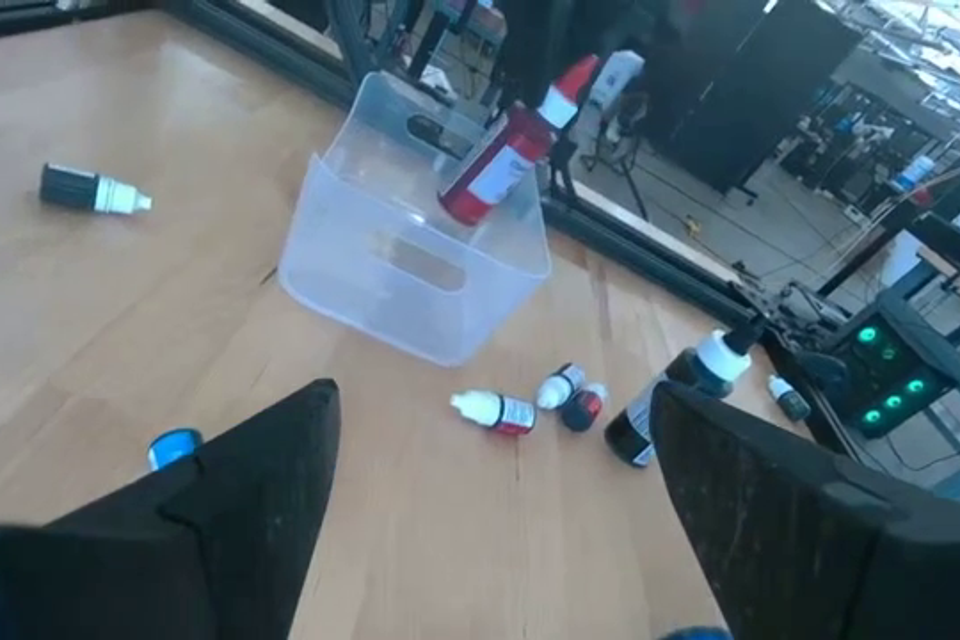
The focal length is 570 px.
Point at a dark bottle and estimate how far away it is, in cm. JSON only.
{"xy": [708, 365], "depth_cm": 32.0}
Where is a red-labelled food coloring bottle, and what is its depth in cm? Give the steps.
Position in the image: (514, 144)
Endpoints: (503, 117), (543, 155)
Span in pixels = √((543 - 503)² + (155 - 117)²) = 55 px
Real span ≈ 3.3 cm
Distance = focal length · real span / span in pixels = 570 · 3.3 / 55 = 34.2 cm
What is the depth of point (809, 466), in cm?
7.1
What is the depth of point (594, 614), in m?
0.263
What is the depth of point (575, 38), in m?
0.334
